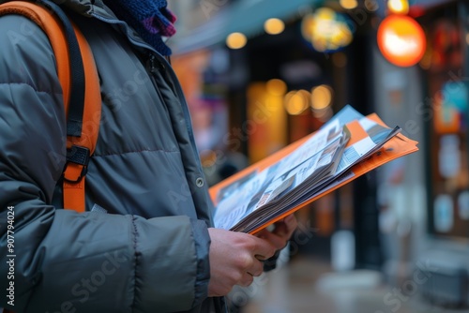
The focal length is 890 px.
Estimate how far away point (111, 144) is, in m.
1.389
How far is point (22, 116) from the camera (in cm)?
127.7
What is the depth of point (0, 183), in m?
1.247
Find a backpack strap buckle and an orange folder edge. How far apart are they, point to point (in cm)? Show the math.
Backpack strap buckle: pixel (76, 163), depth ≈ 134.8 cm
Orange folder edge: pixel (357, 170), depth ≈ 139.3 cm
Difference in the image plane ≈ 43.4 cm
Depth difference = 139.3 - 134.8 = 4.5 cm
Total distance = √(difference in the image plane² + depth difference²) = √(43.4² + 4.5²) = 43.6 cm
